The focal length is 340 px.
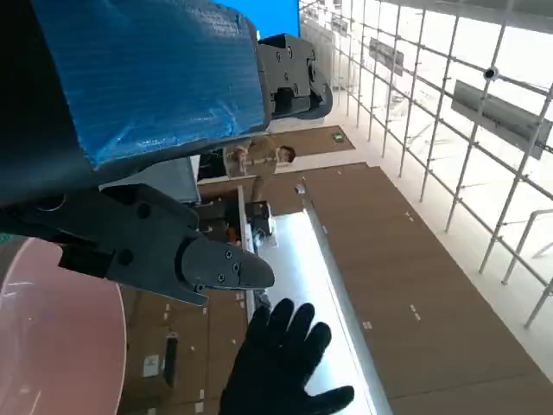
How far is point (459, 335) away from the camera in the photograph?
79.15 inches

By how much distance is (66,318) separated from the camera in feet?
0.940

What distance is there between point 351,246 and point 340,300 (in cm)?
46.1

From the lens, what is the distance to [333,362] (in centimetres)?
215.8

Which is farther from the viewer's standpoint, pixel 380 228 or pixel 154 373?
pixel 380 228

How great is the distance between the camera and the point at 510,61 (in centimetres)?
258.4

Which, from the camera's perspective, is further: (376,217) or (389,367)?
(376,217)

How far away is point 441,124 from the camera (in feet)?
11.411

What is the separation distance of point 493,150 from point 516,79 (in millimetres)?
557

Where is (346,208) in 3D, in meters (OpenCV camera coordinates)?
(0.631, -0.007, 2.991)

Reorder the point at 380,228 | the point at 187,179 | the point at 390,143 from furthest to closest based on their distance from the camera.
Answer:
the point at 390,143
the point at 380,228
the point at 187,179

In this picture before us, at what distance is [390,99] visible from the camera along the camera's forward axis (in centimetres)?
418.5

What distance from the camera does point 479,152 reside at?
2.996 m

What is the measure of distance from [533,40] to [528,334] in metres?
2.052

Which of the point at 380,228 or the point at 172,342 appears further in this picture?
the point at 380,228

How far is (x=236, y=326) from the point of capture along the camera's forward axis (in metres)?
2.182

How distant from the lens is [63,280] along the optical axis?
0.284 meters

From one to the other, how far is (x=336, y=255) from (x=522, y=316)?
1.339 m

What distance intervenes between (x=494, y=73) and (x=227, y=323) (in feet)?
9.078

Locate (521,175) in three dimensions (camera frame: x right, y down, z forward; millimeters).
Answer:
(1846, -259, 2515)

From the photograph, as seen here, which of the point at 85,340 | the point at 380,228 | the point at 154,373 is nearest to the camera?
the point at 85,340

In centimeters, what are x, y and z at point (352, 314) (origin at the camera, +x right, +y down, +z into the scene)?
(50.4, 68.0, 219.6)

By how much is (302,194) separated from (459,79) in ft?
5.874
